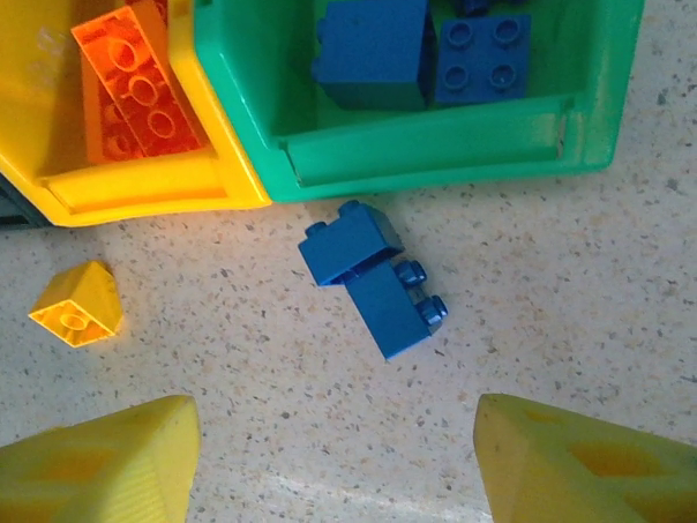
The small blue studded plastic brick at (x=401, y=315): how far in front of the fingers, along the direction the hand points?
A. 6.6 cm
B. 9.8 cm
A

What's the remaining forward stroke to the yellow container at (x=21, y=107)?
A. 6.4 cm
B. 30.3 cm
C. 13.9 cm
C

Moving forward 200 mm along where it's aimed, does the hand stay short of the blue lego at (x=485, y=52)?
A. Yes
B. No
B

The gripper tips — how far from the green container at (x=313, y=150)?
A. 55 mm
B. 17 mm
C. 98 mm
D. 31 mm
C

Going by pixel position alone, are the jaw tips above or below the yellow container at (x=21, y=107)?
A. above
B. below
B

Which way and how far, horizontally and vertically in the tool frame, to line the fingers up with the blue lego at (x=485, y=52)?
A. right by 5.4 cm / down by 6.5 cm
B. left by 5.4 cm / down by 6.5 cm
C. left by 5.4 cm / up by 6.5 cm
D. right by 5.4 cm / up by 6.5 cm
D

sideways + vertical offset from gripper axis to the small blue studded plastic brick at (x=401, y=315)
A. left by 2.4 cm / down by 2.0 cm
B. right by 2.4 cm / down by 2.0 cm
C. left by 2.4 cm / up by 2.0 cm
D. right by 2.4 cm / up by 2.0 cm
B

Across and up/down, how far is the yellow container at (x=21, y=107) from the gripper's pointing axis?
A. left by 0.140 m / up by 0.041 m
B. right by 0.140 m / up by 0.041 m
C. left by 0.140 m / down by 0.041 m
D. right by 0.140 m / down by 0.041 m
A

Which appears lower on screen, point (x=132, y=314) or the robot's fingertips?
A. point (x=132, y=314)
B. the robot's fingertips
B

